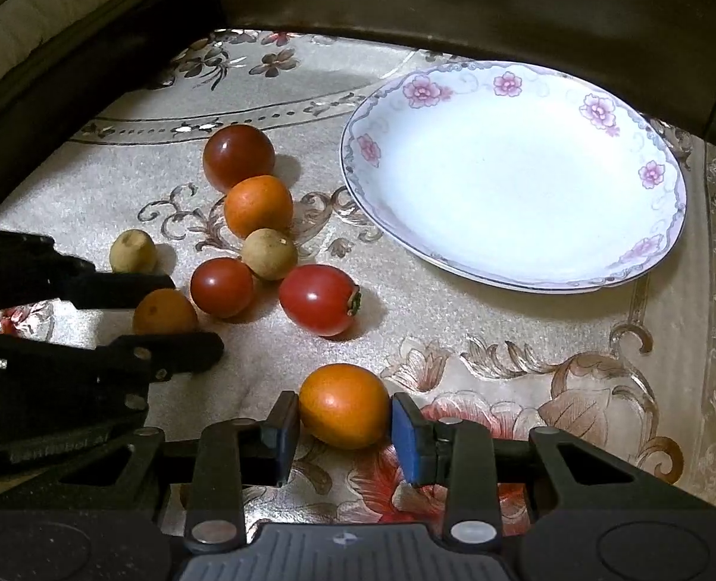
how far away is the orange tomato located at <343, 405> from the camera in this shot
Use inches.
Measured from the camera, the orange tomato located at <343, 405> is 5.1 in away.
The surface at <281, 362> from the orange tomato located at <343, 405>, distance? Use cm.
The straight-line distance between the surface at <281, 362> and the orange tomato located at <343, 405> is 6.3 cm.
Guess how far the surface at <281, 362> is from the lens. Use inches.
From the lens, the surface at <281, 362> is about 7.3 in away.
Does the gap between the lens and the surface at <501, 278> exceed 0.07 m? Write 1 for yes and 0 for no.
1
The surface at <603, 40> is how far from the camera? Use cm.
Along the camera's viewing axis, the surface at <603, 40> is 23.5 cm out.
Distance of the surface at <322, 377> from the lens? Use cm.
From the viewpoint of this photo, the surface at <322, 377> is 13.6 cm away.
